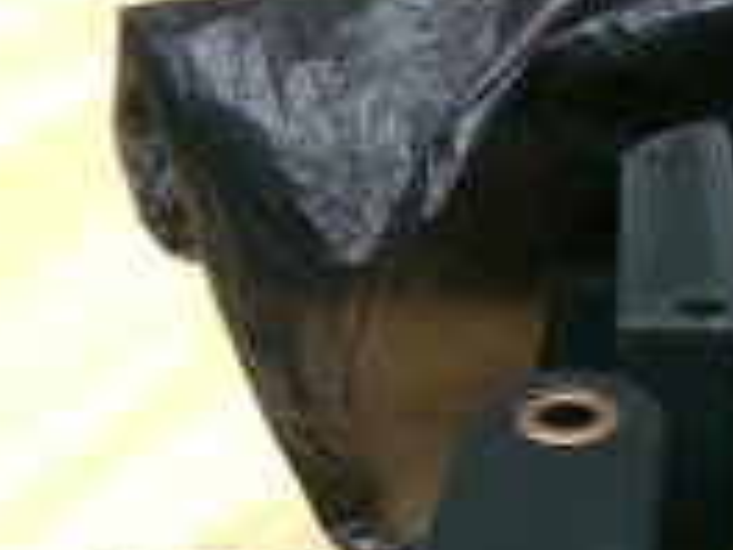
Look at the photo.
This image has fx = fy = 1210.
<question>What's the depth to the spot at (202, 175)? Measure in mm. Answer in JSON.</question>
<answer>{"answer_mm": 139}</answer>
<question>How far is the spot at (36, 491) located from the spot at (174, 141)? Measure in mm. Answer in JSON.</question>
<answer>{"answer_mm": 189}</answer>
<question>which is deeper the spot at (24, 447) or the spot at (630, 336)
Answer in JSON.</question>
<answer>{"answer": "spot at (24, 447)"}</answer>
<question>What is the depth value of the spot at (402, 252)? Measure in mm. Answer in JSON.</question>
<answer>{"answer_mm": 120}</answer>
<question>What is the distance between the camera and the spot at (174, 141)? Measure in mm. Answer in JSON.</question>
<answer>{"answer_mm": 143}</answer>
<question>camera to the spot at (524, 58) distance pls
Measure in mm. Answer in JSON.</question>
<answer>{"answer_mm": 121}</answer>
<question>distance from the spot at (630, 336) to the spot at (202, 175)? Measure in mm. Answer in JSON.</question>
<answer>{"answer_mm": 72}</answer>
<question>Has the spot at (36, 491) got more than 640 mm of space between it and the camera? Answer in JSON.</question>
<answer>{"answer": false}</answer>
